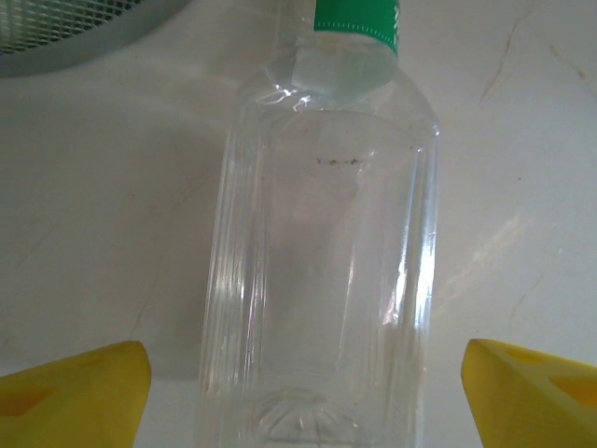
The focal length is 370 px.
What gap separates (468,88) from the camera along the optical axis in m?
0.146

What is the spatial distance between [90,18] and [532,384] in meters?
0.158

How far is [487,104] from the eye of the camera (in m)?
0.146

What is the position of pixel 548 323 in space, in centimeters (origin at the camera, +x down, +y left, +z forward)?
(4.1, -10.3, 15.0)

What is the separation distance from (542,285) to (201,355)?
0.458ft

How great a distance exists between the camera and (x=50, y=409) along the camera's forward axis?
6.2 cm

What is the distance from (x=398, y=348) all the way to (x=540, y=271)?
6.7 centimetres

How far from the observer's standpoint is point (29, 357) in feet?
0.439

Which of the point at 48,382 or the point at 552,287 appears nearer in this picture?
the point at 48,382

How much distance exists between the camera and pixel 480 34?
14.6 centimetres

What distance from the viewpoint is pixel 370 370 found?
0.467ft

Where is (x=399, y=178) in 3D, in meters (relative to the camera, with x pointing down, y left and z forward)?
(-0.017, -0.039, 0.143)

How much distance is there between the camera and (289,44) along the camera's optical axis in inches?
5.49

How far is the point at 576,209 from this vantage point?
0.150 metres

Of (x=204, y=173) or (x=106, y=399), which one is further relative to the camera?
(x=204, y=173)

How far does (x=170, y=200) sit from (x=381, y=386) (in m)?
0.109

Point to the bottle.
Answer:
(326, 280)
